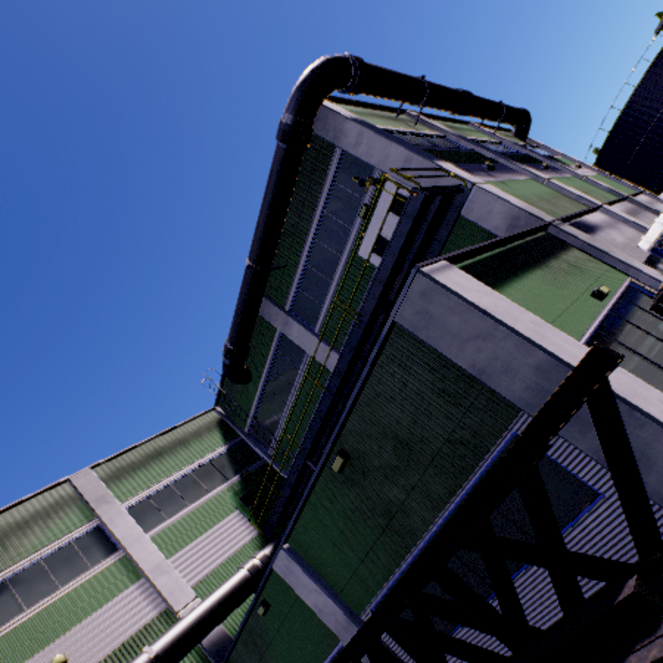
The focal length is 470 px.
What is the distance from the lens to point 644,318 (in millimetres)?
10358

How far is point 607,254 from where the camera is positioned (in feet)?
42.0

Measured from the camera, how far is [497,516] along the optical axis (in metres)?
7.96

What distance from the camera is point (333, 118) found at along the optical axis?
16708 millimetres

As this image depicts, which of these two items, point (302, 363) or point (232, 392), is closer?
point (302, 363)

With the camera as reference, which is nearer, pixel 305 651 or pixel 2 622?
pixel 305 651

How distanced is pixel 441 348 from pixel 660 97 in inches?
2027

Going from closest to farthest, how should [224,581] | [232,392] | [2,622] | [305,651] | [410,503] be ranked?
1. [410,503]
2. [305,651]
3. [2,622]
4. [224,581]
5. [232,392]

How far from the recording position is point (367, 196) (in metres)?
16.9

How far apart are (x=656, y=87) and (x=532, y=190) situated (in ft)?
126

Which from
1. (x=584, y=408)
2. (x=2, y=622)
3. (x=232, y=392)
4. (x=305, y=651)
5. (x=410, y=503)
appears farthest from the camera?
(x=232, y=392)

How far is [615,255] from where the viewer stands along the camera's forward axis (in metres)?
12.8

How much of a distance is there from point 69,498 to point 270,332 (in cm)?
1091

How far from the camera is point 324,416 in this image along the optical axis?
53.5 feet

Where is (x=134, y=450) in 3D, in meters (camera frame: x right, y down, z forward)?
(-9.36, 5.68, 21.93)

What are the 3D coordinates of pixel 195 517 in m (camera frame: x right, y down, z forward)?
(-6.00, 8.22, 20.11)

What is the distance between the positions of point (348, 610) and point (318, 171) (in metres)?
14.4

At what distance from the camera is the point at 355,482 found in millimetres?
9603

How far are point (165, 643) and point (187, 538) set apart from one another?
4.82m

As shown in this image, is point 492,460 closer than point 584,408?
No

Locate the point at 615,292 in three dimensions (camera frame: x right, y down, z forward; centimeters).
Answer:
(638, -84, 1079)

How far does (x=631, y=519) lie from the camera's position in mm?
6081

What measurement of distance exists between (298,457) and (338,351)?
181 inches
